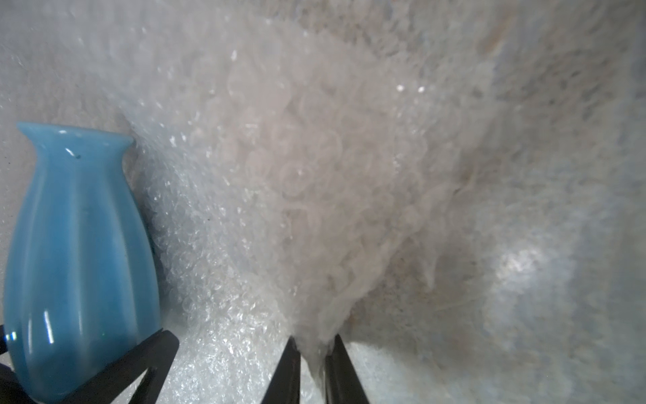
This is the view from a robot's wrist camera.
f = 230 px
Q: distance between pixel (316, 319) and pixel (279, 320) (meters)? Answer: 0.022 m
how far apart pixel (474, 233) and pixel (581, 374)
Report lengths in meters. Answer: 0.050 m
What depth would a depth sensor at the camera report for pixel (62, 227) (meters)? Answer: 0.104 m
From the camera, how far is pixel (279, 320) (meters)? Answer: 0.111 m
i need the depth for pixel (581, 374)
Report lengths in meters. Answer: 0.068 m
